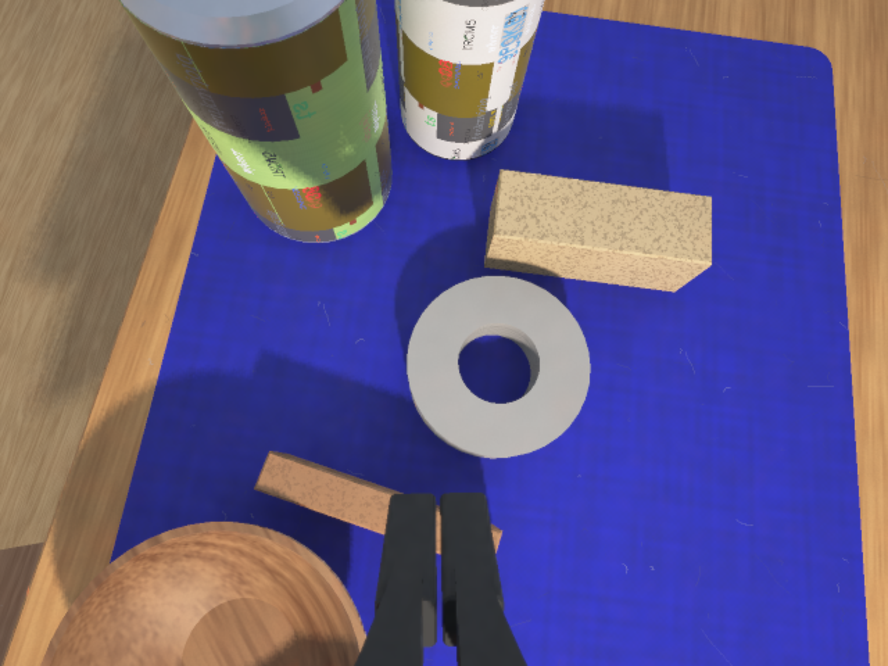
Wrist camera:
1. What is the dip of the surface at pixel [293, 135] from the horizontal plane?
90°.
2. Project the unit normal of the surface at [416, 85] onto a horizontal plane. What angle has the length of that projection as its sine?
90°.
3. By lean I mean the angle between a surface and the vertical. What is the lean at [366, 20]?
0°.
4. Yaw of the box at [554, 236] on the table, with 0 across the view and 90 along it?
7°.
